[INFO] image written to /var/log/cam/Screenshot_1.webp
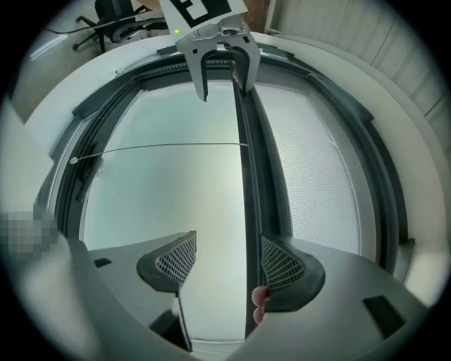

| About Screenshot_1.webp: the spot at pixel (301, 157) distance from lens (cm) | 22.1 |
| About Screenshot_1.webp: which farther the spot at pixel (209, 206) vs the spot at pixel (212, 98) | spot at pixel (212, 98) |
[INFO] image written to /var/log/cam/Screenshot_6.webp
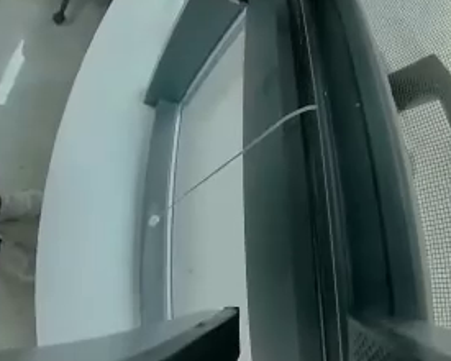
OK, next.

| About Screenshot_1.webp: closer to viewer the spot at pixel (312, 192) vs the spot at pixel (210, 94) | spot at pixel (312, 192) |
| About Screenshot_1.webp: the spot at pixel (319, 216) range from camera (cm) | 17.5 |
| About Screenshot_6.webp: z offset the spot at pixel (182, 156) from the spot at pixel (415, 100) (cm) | 59.6 |
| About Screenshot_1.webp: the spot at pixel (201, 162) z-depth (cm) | 20.3 |
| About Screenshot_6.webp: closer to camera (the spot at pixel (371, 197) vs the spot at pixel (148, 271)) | spot at pixel (371, 197) |
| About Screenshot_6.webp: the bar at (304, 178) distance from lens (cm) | 13.1 |
